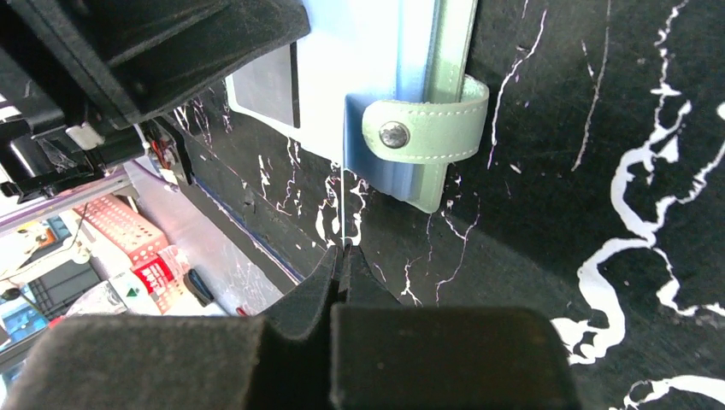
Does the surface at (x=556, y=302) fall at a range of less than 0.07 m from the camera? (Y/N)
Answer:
N
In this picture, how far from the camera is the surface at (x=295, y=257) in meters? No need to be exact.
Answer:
0.32 m
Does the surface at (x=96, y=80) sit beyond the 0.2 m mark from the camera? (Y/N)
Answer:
N
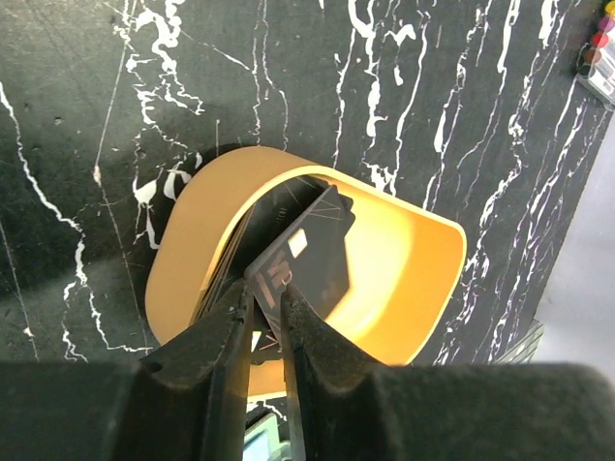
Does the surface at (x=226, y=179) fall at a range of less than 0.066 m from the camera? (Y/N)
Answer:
N
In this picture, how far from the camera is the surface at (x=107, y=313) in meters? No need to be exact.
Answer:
0.16 m
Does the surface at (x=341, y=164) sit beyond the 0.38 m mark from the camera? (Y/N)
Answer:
N
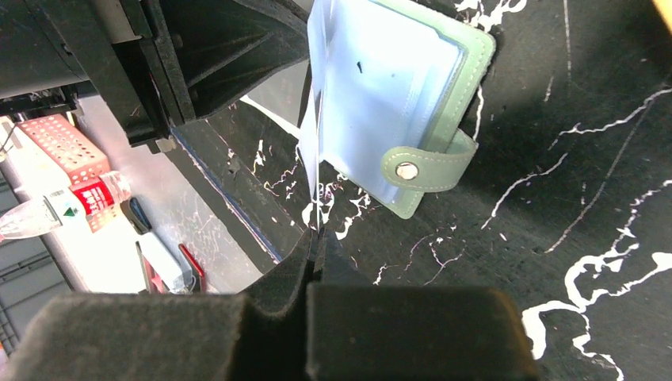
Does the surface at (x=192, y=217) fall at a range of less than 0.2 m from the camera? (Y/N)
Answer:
N
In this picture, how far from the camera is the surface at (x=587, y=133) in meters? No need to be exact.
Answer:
0.13 m
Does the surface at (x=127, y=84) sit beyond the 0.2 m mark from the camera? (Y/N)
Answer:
N
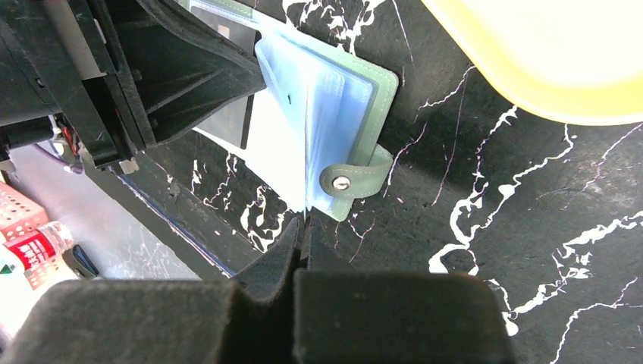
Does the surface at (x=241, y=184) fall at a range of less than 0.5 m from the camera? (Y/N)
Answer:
Y
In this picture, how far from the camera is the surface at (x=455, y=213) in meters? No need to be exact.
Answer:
0.18 m
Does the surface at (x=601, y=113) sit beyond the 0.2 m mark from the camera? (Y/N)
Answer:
N
